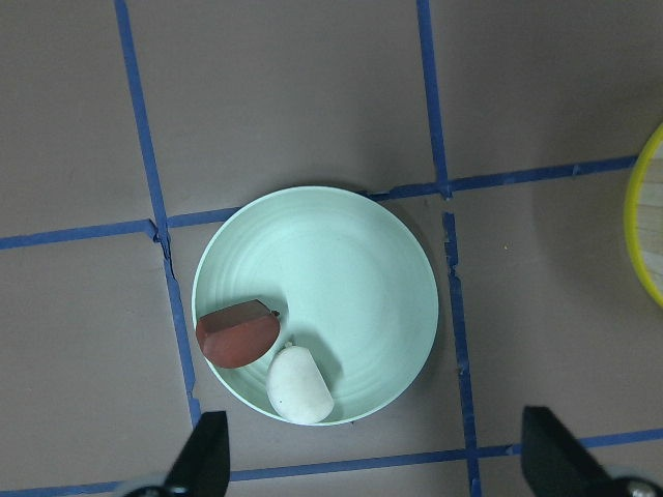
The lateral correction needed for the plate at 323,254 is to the left.
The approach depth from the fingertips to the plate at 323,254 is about 25 cm.
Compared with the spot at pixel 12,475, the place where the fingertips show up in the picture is higher.
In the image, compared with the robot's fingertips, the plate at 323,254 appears higher.
